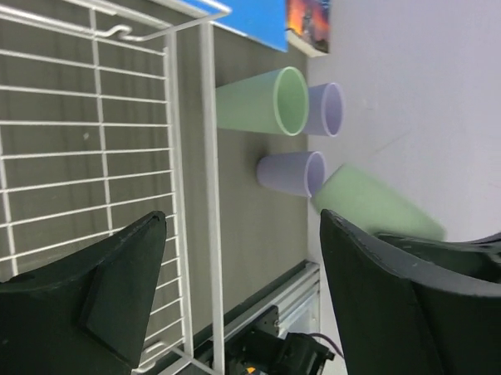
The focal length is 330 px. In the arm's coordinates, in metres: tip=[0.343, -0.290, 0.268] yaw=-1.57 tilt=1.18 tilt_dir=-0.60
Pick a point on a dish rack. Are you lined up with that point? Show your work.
Dish rack: pixel (75, 150)
Going straight down, the gripper lands at: (27, 196)
Error right in the picture: about 0.043 m
Error up in the picture: about 0.045 m
Picture right, in the arm's axes = (cos(yaw), sin(yaw)) = (cos(-1.57), sin(-1.57)) = (0.001, -1.000)
Picture up, in the arm's axes = (-sin(yaw), cos(yaw)) = (1.000, 0.001)
Move = error right * picture right + error up * picture up = 0.043 * (0.001, -1.000) + 0.045 * (1.000, 0.001) = (0.045, -0.043) m
New position = tip + move = (0.343, -0.290) + (0.045, -0.043) = (0.388, -0.333) m
Length of the move = sqrt(0.045^2 + (-0.043)^2) = 0.062 m
Lined up (within 0.02 m)? 0.062 >= 0.02, so no
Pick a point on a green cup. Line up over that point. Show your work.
Green cup: pixel (265, 103)
Going straight down, the gripper lands at: (27, 196)
Error right in the picture: about 0.220 m
Error up in the picture: about 0.108 m
Picture right, in the arm's axes = (cos(yaw), sin(yaw)) = (cos(-1.57), sin(-1.57)) = (0.001, -1.000)
Picture up, in the arm's axes = (-sin(yaw), cos(yaw)) = (1.000, 0.001)
Move = error right * picture right + error up * picture up = 0.220 * (0.001, -1.000) + 0.108 * (1.000, 0.001) = (0.108, -0.220) m
New position = tip + move = (0.343, -0.290) + (0.108, -0.220) = (0.451, -0.510) m
Length of the move = sqrt(0.108^2 + (-0.220)^2) = 0.245 m
Lined up before moving (within 0.02 m)? 0.245 >= 0.02, so no
